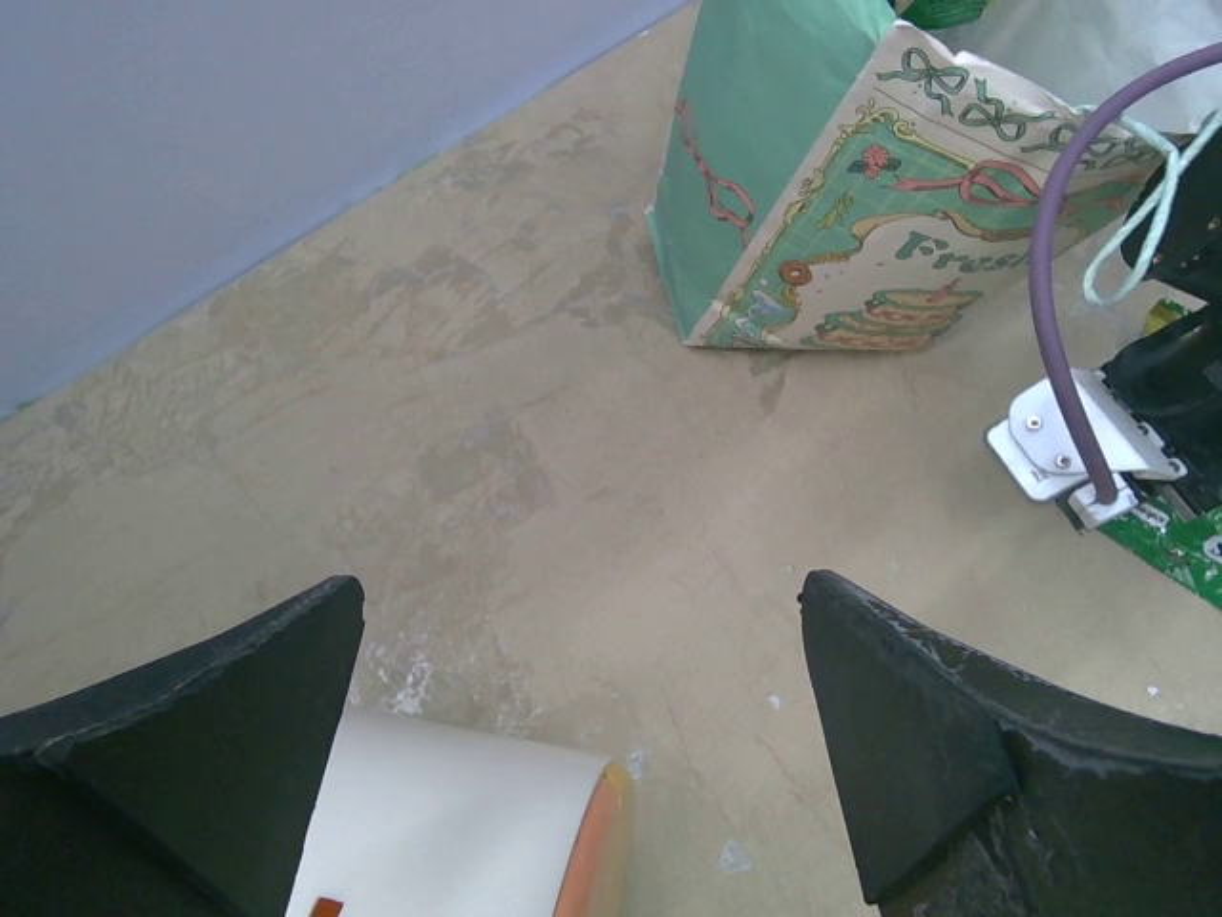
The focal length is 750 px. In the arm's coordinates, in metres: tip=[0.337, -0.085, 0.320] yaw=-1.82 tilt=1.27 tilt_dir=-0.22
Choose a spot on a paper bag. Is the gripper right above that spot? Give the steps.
Paper bag: at (841, 213)
Where the gripper would land: (642, 733)
Offset right in the picture ~ 0.107 m
Offset up in the picture ~ 0.224 m
Picture right, in the arm's axes = (cos(yaw), sin(yaw)) = (cos(-1.82), sin(-1.82)) = (-0.247, -0.969)
Picture up, in the arm's axes = (-sin(yaw), cos(yaw)) = (0.969, -0.247)
Move = offset right * picture right + offset up * picture up = 0.107 * (-0.247, -0.969) + 0.224 * (0.969, -0.247) = (0.191, -0.159) m
Goal = tip + move = (0.337, -0.085) + (0.191, -0.159) = (0.528, -0.244) m
Length of the move = sqrt(0.191**2 + (-0.159)**2) = 0.249 m
Lined up (within 0.02 m)? 0.249 >= 0.02, so no
